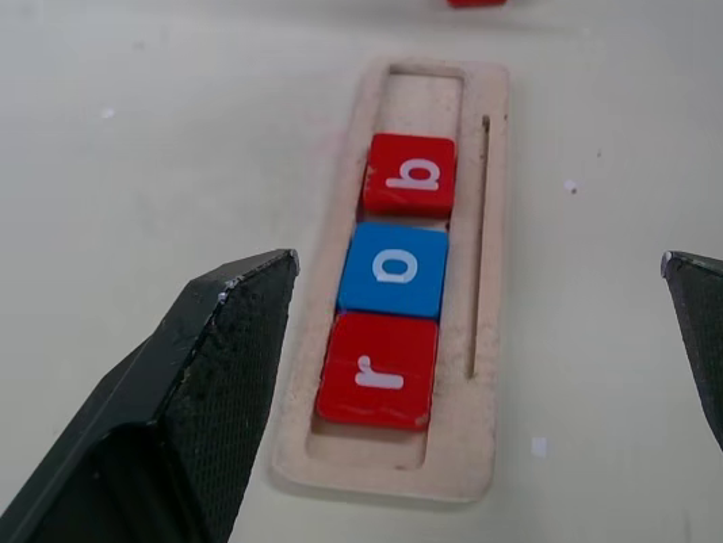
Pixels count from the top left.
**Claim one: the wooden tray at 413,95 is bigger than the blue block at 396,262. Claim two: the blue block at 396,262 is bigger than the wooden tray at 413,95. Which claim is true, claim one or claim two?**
claim one

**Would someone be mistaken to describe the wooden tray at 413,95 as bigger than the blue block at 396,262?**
no

